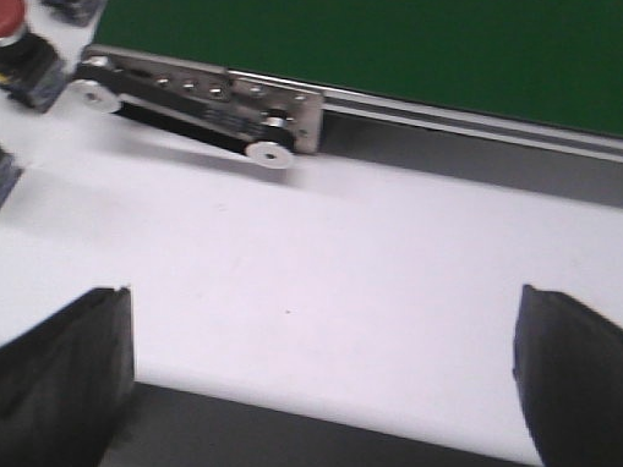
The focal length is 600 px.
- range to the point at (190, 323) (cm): 33.5
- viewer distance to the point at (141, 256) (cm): 34.8
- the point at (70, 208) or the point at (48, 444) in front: point at (48, 444)
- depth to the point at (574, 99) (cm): 31.8
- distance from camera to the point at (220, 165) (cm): 37.2
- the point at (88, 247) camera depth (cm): 34.9
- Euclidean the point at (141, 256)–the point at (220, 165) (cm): 7.2
